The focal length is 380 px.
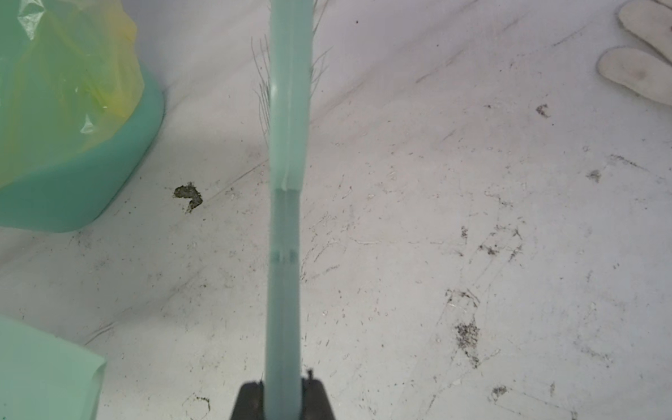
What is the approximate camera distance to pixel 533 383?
0.28 m

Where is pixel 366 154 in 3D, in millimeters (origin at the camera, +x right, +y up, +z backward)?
(23, 45, -329)

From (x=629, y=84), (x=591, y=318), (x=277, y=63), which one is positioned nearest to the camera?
(x=277, y=63)

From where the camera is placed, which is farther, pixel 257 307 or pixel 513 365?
pixel 257 307

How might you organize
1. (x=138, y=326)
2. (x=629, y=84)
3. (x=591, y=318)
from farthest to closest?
(x=138, y=326) → (x=629, y=84) → (x=591, y=318)

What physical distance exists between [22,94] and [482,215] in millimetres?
321

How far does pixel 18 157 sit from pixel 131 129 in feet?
0.34

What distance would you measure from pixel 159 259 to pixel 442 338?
0.805ft

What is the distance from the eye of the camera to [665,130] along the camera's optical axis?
0.30 metres

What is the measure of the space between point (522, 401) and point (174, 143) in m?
0.34

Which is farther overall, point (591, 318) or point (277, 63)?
point (591, 318)

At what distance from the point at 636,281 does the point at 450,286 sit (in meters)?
0.11

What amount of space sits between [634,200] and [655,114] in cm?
6.2

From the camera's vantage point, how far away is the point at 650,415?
27.2 cm

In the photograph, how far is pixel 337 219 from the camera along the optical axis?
322 mm

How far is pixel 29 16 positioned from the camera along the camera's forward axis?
0.606ft

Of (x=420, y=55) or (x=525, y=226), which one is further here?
(x=420, y=55)

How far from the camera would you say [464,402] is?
0.937 ft

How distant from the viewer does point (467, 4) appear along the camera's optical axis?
34.2 cm

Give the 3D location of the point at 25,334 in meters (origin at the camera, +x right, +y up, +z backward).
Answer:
(-0.134, -0.050, -0.149)

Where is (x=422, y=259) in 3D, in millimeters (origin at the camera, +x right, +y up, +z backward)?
(62, -34, -307)

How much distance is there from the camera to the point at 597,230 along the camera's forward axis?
29.5 cm

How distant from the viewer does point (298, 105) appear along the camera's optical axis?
9.2 centimetres
